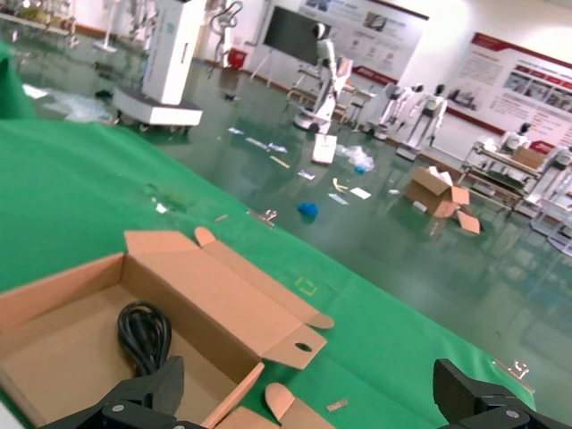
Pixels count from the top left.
What distance separates pixel (377, 67) from the camera?
Answer: 5.99 m.
Pixel (50, 85) is how far from the camera?
Answer: 2.96 m.
Which one is more distant from the lens: pixel (256, 76) or pixel (545, 155)?
Answer: Pixel (256, 76).
distance from camera to pixel (147, 195)?
Answer: 0.72 m.
Pixel (381, 63) is how far from pixel (545, 155)?
Answer: 2.98 m.
Work out how far pixel (377, 67) is from pixel (492, 79).
Answer: 1.79 m.
What's the distance from my viewpoint to pixel (381, 63)?
Answer: 5.95 m.
